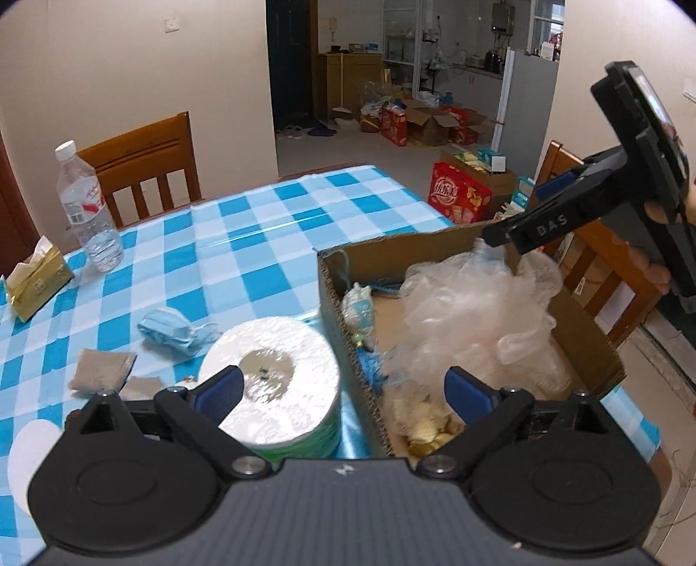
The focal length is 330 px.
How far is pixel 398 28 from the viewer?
288.3 centimetres

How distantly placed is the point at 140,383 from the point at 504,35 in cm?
508.3

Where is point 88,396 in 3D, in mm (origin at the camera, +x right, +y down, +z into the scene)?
(-290, 120, 268)

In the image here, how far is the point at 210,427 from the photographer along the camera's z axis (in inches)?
2.80

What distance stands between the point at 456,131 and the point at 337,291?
3.233m

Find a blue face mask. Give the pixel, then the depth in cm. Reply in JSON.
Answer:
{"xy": [170, 331], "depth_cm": 29.7}

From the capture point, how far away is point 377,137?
299.6 cm

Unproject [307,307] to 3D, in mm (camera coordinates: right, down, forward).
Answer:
(-43, 19, 374)

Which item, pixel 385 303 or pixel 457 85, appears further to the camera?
pixel 457 85

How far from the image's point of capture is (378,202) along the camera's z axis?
0.549 m

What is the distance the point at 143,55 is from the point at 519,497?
2.066m

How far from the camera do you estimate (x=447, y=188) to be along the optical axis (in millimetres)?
1710

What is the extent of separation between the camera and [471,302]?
217mm

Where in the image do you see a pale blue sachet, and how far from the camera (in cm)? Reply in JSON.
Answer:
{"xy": [359, 305], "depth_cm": 30.6}

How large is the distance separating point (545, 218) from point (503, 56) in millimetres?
4803

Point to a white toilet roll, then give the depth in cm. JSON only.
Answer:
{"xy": [270, 383], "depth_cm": 19.5}

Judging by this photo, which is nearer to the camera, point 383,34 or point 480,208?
point 480,208

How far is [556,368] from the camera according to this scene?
7.27 inches

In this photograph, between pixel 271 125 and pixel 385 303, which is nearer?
pixel 385 303

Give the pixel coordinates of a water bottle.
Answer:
(87,209)

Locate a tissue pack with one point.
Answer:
(37, 274)

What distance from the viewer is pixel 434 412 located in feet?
0.769
